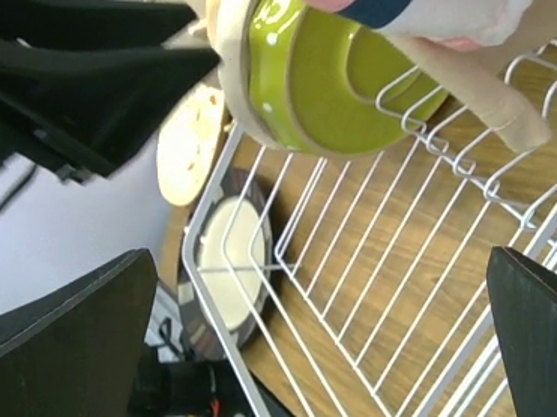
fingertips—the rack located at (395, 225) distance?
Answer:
I'd put it at 36.2 cm.
